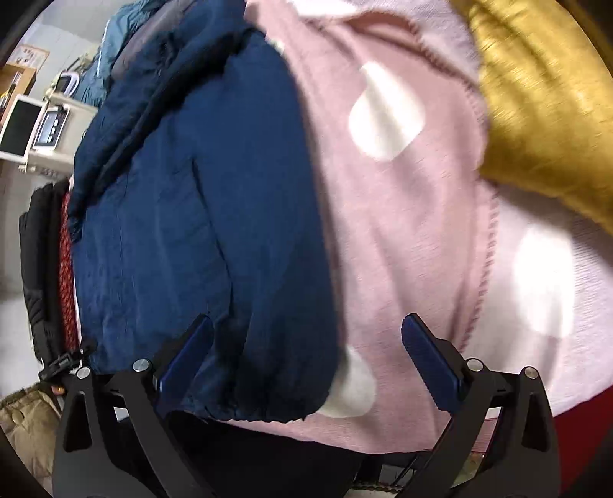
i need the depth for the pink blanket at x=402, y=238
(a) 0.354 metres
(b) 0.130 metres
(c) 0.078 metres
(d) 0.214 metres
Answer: (b) 0.130 metres
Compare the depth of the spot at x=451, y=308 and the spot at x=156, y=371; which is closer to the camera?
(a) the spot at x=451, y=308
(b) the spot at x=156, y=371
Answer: (b) the spot at x=156, y=371
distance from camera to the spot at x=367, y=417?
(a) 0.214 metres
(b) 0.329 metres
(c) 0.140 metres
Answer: (c) 0.140 metres
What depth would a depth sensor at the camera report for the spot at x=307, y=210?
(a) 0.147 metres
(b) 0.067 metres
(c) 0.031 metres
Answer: (a) 0.147 metres
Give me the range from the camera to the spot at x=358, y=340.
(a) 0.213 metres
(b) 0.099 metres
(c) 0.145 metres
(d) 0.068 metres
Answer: (c) 0.145 metres
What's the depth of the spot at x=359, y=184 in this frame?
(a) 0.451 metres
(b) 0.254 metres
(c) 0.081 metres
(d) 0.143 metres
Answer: (d) 0.143 metres
